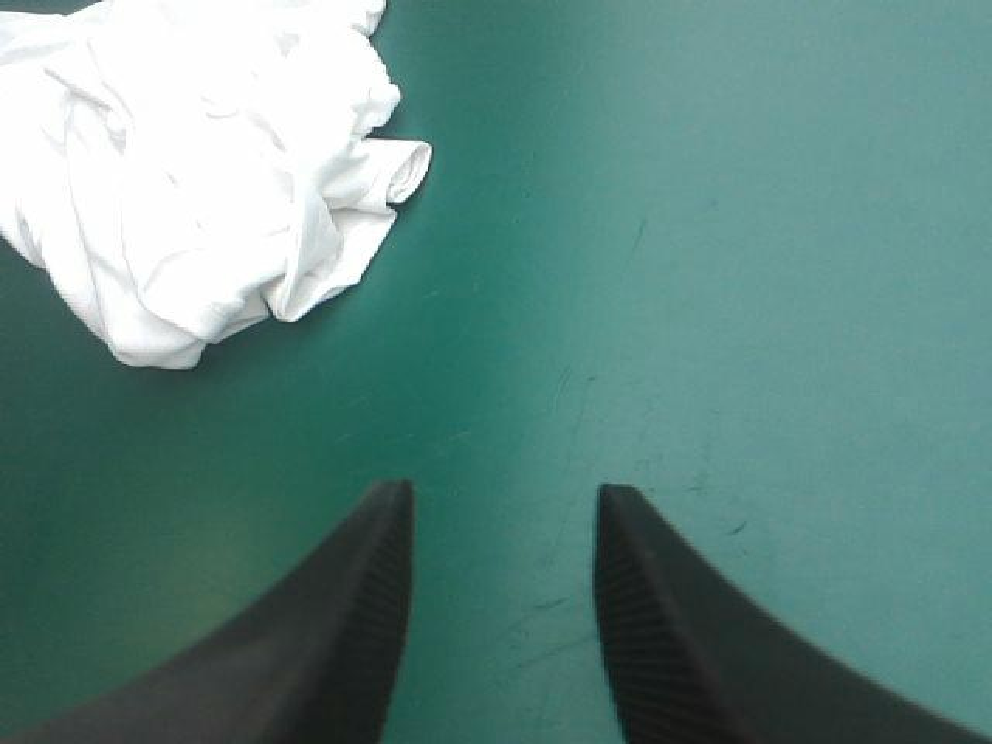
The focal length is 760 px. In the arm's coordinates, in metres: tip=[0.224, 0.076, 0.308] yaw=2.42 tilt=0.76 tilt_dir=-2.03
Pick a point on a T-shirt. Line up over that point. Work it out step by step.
T-shirt: at (203, 171)
Spot straight below the gripper: (622, 597)
Error right in the image ≈ -0.191 m
Error up in the image ≈ 0.197 m
Image right, in the arm's axes = (cos(yaw), sin(yaw)) = (cos(2.42), sin(2.42)) = (-0.751, 0.661)
Image up, in the arm's axes = (-sin(yaw), cos(yaw)) = (-0.661, -0.751)
Move = error right × image right + error up × image up = -0.191 × (-0.751, 0.661) + 0.197 × (-0.661, -0.751) = (0.013, -0.274) m
Goal = tip + move = (0.224, 0.076) + (0.013, -0.274) = (0.237, -0.198) m
Length of the move = √(0.013² + (-0.274)²) = 0.274 m
Lined up to begin with (within 0.02 m)? 0.274 ≥ 0.02, so no
